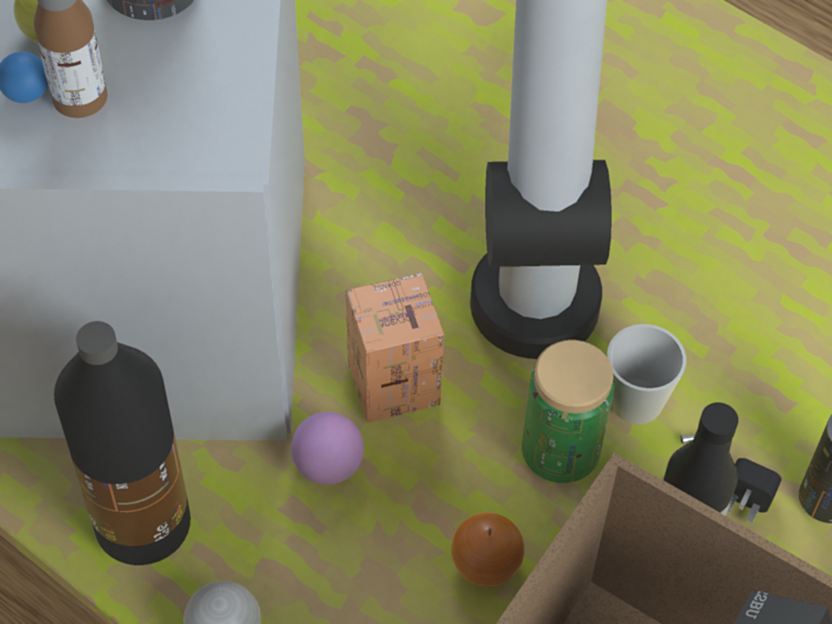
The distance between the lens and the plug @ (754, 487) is 1.58 m.
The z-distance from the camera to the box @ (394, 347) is 1.56 m.
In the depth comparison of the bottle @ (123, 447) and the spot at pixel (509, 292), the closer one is the bottle @ (123, 447).
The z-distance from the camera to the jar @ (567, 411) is 1.51 m.
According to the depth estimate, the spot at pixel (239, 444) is 1.64 m from the camera.
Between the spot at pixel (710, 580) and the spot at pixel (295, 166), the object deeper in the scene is the spot at pixel (295, 166).
